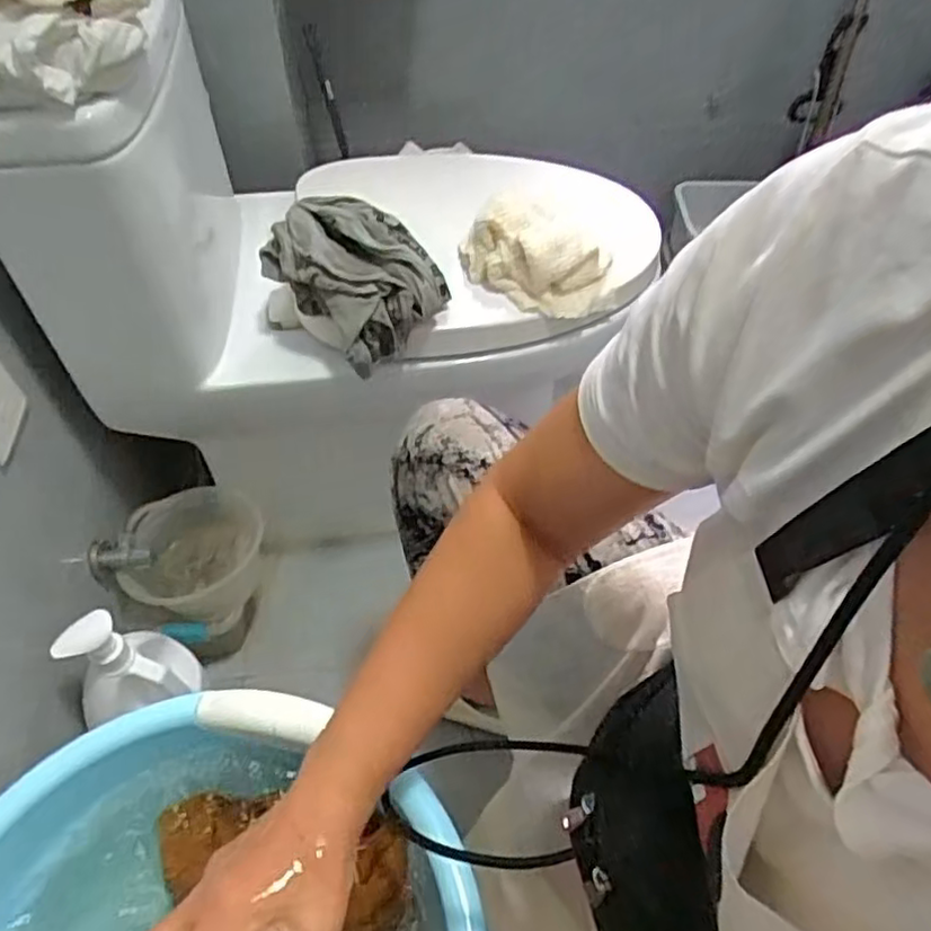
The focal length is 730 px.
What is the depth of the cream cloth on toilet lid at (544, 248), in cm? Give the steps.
Edges: (474, 219), (608, 293)
Physical span ≈ 17.5 cm
Span in pixels = √((608 - 474)² + (293 - 219)²) = 153 px
Depth = focal length · physical span / span in pixels = 730 · 17.5 / 153 = 83.5 cm
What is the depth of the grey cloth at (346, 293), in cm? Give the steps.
Edges: (288, 210), (411, 333)
Physical span ≈ 19.0 cm
Span in pixels = √((411 - 288)² + (333 - 210)²) = 174 px
Depth = focal length · physical span / span in pixels = 730 · 19.0 / 174 = 79.7 cm
